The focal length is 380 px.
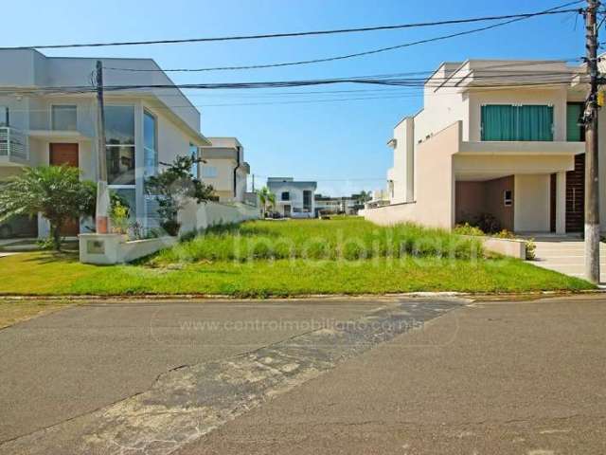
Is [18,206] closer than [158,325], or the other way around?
[158,325]

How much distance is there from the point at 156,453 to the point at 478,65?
18940mm

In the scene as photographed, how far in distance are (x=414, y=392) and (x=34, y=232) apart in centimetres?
1990

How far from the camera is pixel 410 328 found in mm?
5762

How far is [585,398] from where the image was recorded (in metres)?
3.46

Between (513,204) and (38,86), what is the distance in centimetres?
2147

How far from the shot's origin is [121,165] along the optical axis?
16562 mm

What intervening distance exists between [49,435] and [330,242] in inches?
420

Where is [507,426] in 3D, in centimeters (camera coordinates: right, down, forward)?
(163, 158, 302)

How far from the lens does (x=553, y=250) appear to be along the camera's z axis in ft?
43.1

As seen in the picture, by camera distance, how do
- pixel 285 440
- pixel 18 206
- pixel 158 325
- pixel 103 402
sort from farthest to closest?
1. pixel 18 206
2. pixel 158 325
3. pixel 103 402
4. pixel 285 440

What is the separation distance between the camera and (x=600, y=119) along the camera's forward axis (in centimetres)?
1784

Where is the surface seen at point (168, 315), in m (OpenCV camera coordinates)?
(-2.35, 1.53, 6.63)

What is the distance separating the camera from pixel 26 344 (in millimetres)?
5023

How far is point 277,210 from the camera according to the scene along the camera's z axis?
75.2 metres

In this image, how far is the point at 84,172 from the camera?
17.1m

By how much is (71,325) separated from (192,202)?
1037cm

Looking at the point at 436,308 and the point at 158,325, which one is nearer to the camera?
the point at 158,325

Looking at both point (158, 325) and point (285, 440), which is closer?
point (285, 440)

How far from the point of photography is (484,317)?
642 cm

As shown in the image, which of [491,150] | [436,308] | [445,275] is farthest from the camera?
[491,150]

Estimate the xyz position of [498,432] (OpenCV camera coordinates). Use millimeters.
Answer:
(1505, 1578, 2926)

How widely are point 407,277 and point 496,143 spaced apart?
895cm
